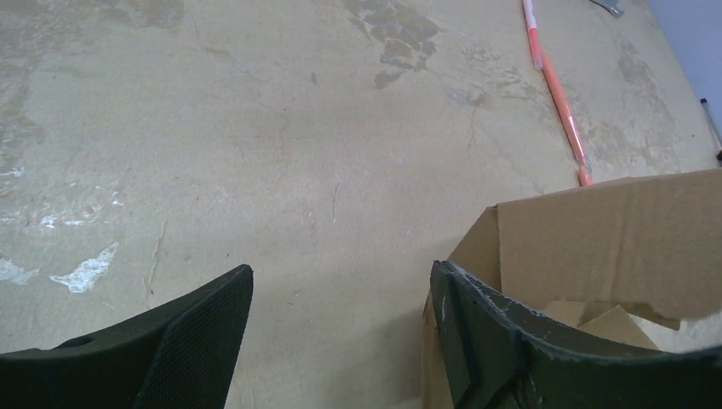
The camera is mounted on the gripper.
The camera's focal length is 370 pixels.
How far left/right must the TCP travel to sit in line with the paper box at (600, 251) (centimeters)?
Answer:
I'd say 9.1 centimeters right.
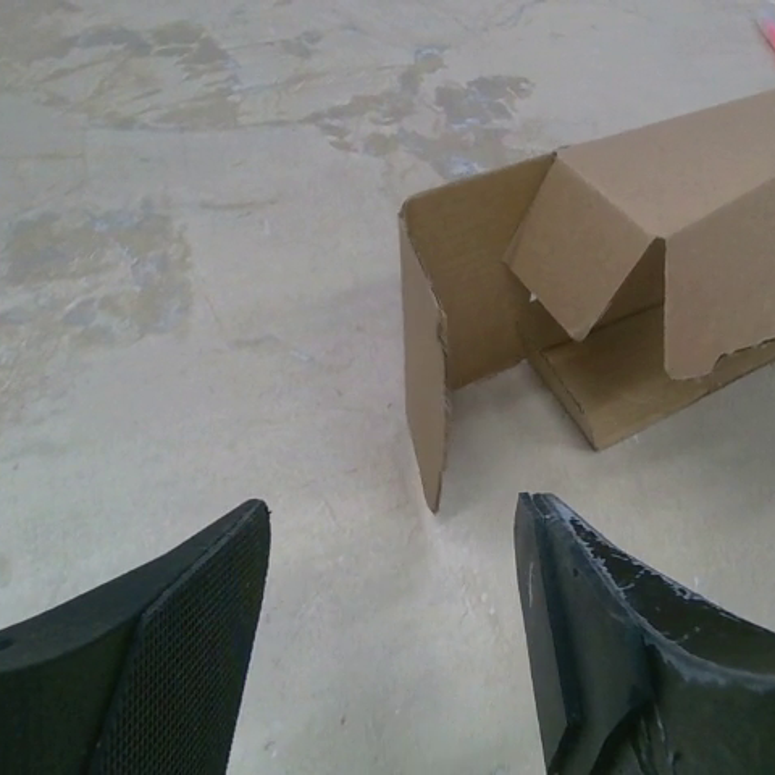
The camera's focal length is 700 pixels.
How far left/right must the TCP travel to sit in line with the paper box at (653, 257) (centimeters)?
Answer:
I'd say 7.1 centimeters right.
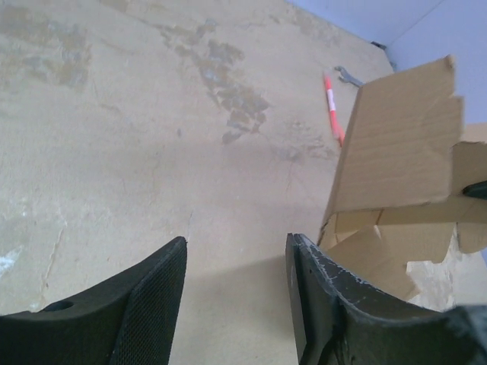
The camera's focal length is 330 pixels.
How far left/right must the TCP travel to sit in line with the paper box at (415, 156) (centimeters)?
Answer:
I'd say 7.9 centimeters right.
